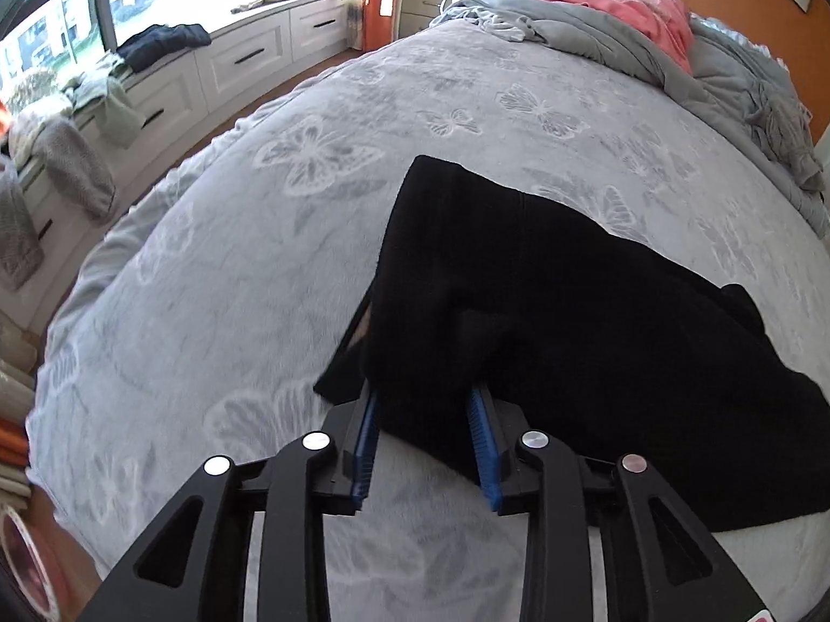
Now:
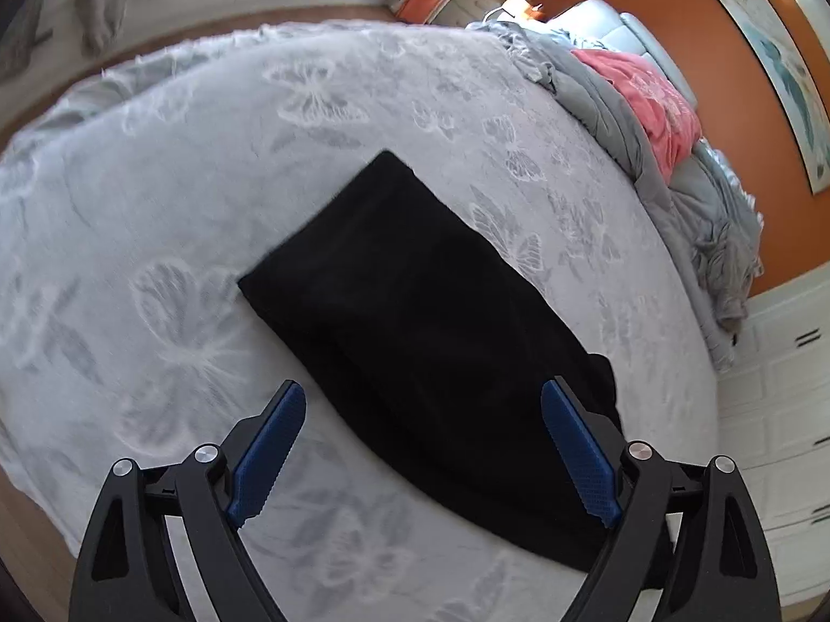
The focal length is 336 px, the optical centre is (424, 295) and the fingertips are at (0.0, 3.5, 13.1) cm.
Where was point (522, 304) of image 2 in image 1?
[642, 267]
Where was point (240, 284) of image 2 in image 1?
[319, 391]
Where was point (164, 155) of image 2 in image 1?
[189, 289]
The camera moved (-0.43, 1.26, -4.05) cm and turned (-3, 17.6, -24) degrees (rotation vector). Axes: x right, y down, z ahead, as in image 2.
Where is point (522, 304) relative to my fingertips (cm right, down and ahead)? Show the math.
Same point in image 1: (642, 267)
Lens distortion: too large to triangulate
Estimated depth ~ 29.8 cm
Right of the camera ~ 9.0 cm
Down from the camera ~ 0.9 cm
From the fingertips = (right, down, depth) - fingertips = (9.0, 0.9, 29.8) - (0.0, 3.5, 13.1) = (9.0, -2.6, 16.7) cm
If I closed now, would that point be between the fingertips? no
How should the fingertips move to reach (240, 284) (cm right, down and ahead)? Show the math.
Same point in image 1: (319, 391)
Lens distortion: too large to triangulate
Estimated depth ~ 17.3 cm
Right of the camera ~ -10.6 cm
Down from the camera ~ -0.6 cm
From the fingertips = (right, down, depth) - fingertips = (-10.6, -0.6, 17.3) - (0.0, 3.5, 13.1) = (-10.6, -4.1, 4.2) cm
If I closed now, would that point be between the fingertips? no
